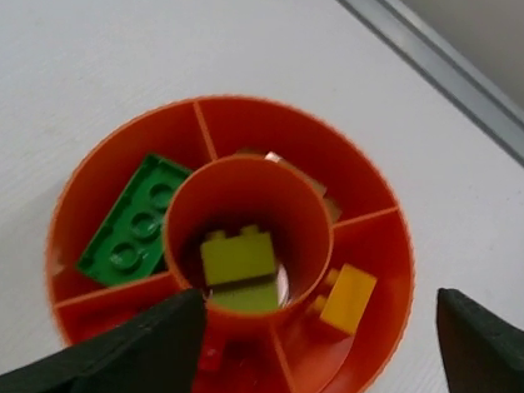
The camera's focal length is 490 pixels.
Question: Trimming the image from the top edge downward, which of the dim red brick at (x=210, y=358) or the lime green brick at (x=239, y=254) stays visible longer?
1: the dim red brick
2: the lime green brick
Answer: 1: the dim red brick

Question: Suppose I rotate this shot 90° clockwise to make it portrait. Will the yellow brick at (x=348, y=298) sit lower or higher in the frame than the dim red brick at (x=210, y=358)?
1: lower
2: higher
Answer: 1: lower

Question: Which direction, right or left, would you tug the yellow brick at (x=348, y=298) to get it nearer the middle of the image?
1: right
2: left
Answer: 2: left

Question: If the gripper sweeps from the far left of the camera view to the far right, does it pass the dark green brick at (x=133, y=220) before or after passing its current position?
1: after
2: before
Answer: 2: before

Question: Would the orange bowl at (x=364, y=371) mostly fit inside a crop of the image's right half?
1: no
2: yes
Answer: 2: yes

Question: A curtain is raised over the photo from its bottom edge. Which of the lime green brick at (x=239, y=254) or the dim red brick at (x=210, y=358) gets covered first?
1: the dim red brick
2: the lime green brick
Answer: 1: the dim red brick

